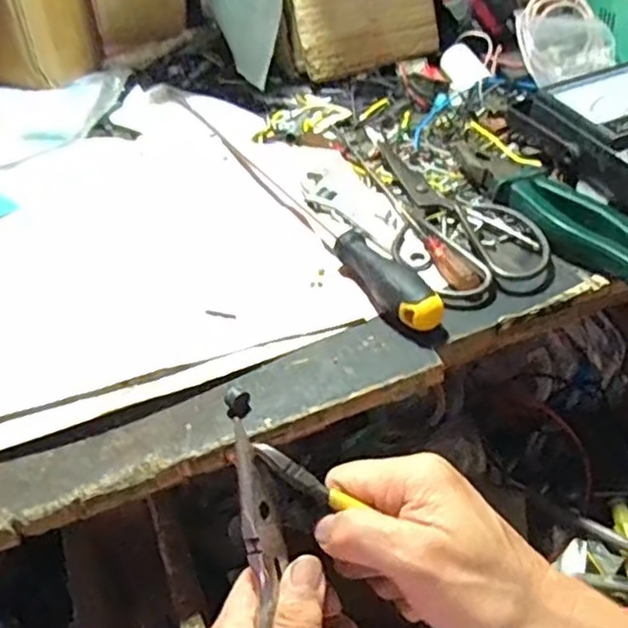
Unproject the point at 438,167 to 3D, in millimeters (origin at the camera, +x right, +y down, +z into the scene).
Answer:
(102, -121, 567)

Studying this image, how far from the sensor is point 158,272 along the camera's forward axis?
0.49 m

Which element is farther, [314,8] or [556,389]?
[314,8]

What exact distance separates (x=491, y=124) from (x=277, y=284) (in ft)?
0.86

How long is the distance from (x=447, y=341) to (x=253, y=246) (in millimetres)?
163

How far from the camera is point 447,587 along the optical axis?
278mm

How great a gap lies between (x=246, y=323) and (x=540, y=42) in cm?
41.0

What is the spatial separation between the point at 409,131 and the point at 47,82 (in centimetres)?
35.6

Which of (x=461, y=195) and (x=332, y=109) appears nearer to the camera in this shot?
(x=461, y=195)

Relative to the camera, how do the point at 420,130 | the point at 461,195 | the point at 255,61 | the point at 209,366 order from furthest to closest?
the point at 255,61, the point at 420,130, the point at 461,195, the point at 209,366

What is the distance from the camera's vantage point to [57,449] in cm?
37.8

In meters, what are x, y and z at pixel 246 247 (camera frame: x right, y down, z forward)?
(-0.049, -0.048, 0.502)

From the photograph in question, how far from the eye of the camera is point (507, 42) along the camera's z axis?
0.65 metres

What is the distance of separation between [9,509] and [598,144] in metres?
0.45

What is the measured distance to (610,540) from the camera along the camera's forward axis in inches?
18.80

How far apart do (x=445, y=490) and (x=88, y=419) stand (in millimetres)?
208

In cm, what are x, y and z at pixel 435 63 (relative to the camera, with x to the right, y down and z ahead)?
(11.7, -23.9, 66.3)

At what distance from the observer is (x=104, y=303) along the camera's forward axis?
0.47 m

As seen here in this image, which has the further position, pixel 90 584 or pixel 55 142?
pixel 55 142

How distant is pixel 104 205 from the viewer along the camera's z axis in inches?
21.74

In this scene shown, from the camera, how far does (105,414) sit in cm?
39.5

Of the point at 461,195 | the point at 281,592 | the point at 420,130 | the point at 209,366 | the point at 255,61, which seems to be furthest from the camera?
the point at 255,61

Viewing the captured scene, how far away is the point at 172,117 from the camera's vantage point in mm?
630
